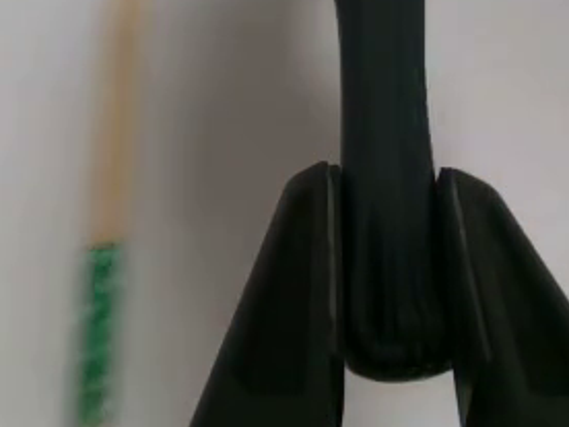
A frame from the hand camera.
| the spot at column 205, row 279 z distance from camera | 26.5 cm |
| d(the spot at column 145, row 7, the spot at column 139, row 273) | 11.5 cm |
| measured distance the spot at column 219, row 310 to the spot at column 526, row 110 | 15.3 cm |
| camera depth of the spot at column 526, row 110 | 28.1 cm |
| the spot at column 139, row 273 observed depth | 26.6 cm |
